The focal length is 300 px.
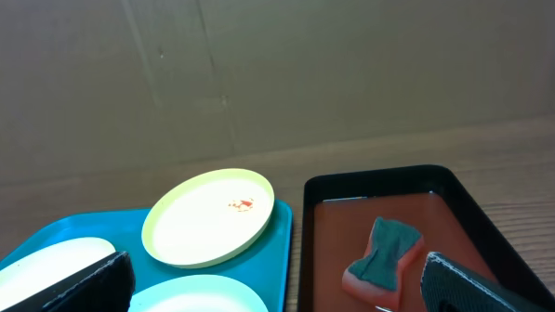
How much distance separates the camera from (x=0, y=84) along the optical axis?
25.25 inches

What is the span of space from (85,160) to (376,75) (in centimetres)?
67.6

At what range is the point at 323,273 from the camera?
0.321 m

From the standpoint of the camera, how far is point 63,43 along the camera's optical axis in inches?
23.34

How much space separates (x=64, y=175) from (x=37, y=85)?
0.217 metres

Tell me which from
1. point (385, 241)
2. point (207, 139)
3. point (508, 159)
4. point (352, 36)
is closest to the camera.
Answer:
point (385, 241)

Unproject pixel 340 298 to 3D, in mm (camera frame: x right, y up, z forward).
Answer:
(61, -138, 289)

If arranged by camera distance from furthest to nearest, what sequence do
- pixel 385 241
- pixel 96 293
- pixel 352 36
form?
pixel 352 36 > pixel 385 241 > pixel 96 293

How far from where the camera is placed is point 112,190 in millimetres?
610

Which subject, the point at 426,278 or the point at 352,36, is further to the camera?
the point at 352,36

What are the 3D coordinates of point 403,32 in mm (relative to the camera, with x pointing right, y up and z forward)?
(225, 221, 537)

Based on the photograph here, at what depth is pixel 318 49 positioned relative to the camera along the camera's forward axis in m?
0.561

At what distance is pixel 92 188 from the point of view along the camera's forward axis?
64.3 centimetres

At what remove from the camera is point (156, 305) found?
1.008 feet

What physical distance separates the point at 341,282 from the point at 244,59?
436 millimetres

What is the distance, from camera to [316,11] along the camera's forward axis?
534 mm

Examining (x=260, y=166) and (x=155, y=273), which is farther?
(x=260, y=166)

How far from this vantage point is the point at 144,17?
560mm

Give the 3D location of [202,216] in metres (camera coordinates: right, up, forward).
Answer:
(-0.110, -0.089, 0.440)

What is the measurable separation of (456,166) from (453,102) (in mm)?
176

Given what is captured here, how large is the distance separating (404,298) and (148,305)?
253mm

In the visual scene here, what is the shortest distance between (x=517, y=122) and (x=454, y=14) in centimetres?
24.2
